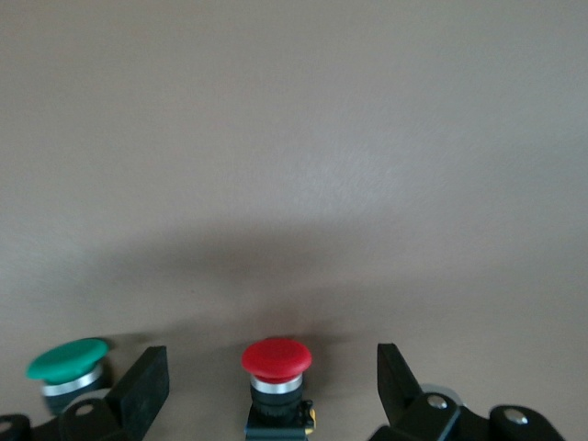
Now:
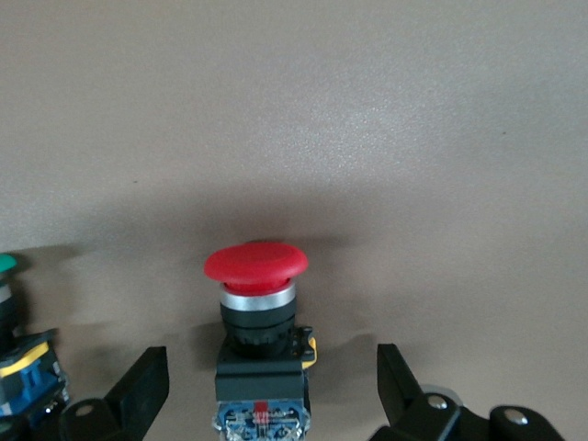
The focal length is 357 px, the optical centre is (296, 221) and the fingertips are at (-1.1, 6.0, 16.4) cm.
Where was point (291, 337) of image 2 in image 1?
[298, 409]
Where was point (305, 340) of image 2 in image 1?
[307, 412]
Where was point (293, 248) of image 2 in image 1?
[302, 346]
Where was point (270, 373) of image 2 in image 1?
[283, 437]
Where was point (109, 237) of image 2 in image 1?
[171, 329]
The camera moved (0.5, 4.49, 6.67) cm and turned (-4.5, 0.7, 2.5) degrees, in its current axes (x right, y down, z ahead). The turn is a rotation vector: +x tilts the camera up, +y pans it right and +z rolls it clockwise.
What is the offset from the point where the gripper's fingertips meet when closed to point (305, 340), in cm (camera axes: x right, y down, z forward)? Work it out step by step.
Same point in image 1: (307, 412)
Lens distortion: small
Without the rotation = (307, 412) rotated by (4.5, -0.7, -2.5) degrees = (310, 377)
Disparity in y = 377 - 340 = 37 px
Pixels from centre = 377 - 221 = 156 px
Depth = (focal length * move down - pixels from centre * move ahead) / disparity = (357 * 4.49 - 156 * 6.67) / 37 = (1602.93 - 1040.52) / 37 = 562.41 / 37 = 15.2 cm
Right of the camera = (x - centre x) * depth / focal length = (305 - 296) * 15.2 / 357 = 0.4 cm
Down from the camera = (y - centre y) * depth / focal length = (340 - 221) * 15.2 / 357 = 5.1 cm
From the fingertips = (right, down, depth) - fingertips = (0.4, 5.1, 15.2) - (-1.1, 6.0, 16.4) = (1.5, -0.9, -1.2) cm
Between the fingers? maybe
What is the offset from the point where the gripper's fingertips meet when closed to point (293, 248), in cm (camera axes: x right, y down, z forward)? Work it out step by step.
Same point in image 1: (302, 346)
Lens distortion: small
Without the rotation = (302, 346) rotated by (4.5, -0.7, -2.5) degrees = (302, 315)
Disparity in y = 315 - 248 = 67 px
Pixels from centre = 315 - 221 = 94 px
Depth = (focal length * move down - pixels from centre * move ahead) / disparity = (357 * 4.49 - 94 * 6.67) / 67 = (1602.93 - 626.98) / 67 = 975.95 / 67 = 14.6 cm
Right of the camera = (x - centre x) * depth / focal length = (293 - 296) * 14.6 / 357 = -0.1 cm
Down from the camera = (y - centre y) * depth / focal length = (248 - 221) * 14.6 / 357 = 1.1 cm
From the fingertips = (right, down, depth) - fingertips = (-0.1, 1.1, 14.6) - (-1.1, 6.0, 16.4) = (1.0, -4.9, -1.8) cm
Between the fingers? no
